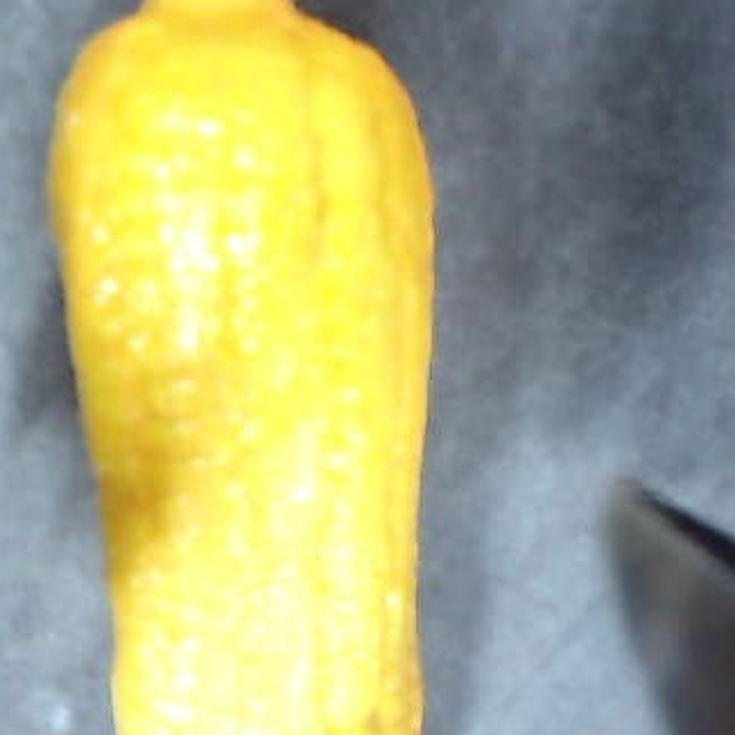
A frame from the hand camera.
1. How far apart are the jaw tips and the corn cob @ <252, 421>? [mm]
Roughly 31 millimetres.
